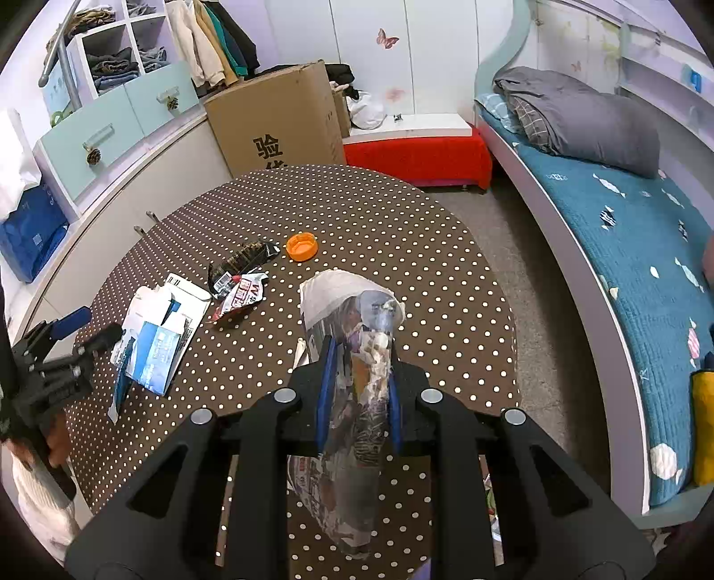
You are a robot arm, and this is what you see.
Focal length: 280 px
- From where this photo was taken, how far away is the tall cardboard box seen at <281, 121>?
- About 86.2 cm.
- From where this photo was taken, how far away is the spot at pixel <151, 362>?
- About 18.0 cm.
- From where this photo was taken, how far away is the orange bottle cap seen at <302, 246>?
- About 25.3 cm.
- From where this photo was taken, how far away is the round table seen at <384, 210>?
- About 28.6 cm.
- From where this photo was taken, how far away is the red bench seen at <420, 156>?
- About 127.7 cm.
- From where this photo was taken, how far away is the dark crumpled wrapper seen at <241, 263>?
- About 24.9 cm.
